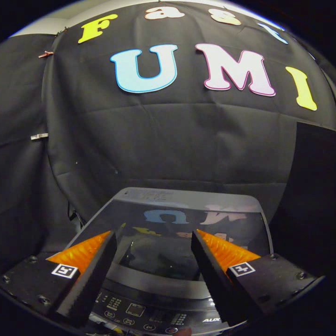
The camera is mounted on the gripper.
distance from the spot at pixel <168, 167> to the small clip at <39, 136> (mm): 740
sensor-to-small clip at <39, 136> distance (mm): 607
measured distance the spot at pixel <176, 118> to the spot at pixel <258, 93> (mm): 407
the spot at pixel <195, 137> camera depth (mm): 611
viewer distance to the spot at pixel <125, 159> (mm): 674
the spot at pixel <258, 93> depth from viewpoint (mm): 514
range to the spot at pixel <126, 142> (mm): 649
